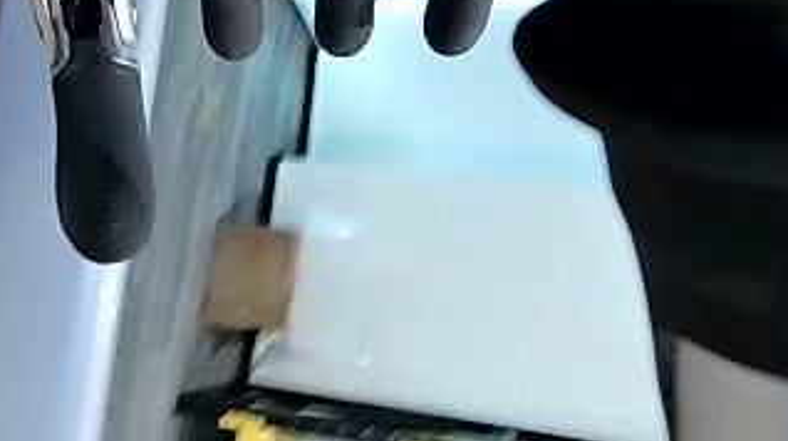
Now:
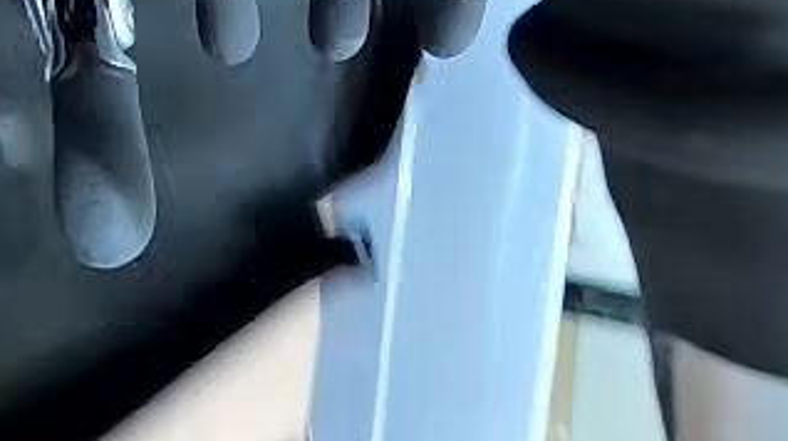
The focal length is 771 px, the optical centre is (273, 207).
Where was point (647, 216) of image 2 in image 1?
on the gripper
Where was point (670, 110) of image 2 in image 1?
on the gripper
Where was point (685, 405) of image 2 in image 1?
on the gripper
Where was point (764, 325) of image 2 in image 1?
on the gripper
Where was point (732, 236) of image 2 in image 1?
on the gripper
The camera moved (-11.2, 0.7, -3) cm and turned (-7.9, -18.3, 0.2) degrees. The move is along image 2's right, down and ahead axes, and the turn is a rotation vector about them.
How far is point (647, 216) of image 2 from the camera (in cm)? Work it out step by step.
Match in image 1: it moves with the camera, so can't triangulate
Depth by eye ~ 6.8 cm
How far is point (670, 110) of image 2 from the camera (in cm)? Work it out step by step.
Match in image 1: it moves with the camera, so can't triangulate
Depth by eye ~ 6.0 cm
